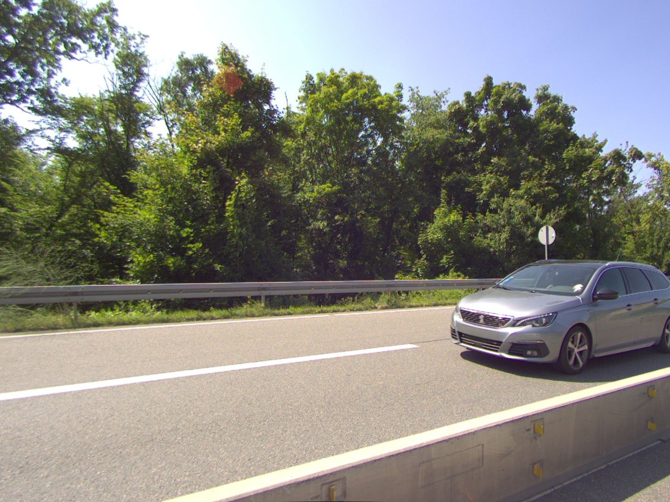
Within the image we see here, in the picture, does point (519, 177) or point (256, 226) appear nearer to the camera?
point (256, 226)

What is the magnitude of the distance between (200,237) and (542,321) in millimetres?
10441

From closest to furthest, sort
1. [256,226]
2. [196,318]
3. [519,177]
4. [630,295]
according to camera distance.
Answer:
[630,295]
[196,318]
[256,226]
[519,177]

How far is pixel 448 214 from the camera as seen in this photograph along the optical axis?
773 inches

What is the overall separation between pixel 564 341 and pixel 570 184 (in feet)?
61.6

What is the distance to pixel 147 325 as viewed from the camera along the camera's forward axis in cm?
795

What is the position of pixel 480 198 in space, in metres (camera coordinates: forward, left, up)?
(22.64, -7.98, 2.80)

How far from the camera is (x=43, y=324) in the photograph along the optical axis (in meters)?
7.69

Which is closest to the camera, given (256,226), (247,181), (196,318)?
(196,318)

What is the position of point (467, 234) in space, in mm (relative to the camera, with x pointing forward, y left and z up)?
(25145, -8083, 976)

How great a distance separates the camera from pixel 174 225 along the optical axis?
13.3 m

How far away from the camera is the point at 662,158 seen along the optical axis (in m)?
30.2

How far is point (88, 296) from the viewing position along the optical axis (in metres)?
8.31

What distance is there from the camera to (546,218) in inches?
784

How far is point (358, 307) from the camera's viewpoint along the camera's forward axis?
1130 centimetres

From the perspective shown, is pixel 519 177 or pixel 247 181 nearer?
pixel 247 181

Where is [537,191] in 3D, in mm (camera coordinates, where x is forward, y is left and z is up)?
(21753, -10695, 3032)

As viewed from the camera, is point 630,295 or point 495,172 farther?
point 495,172

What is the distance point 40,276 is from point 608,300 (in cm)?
982

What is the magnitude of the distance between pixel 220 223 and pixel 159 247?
2.22 metres

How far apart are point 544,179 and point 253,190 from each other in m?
16.0

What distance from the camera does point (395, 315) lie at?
31.8ft

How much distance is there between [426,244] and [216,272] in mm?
11767
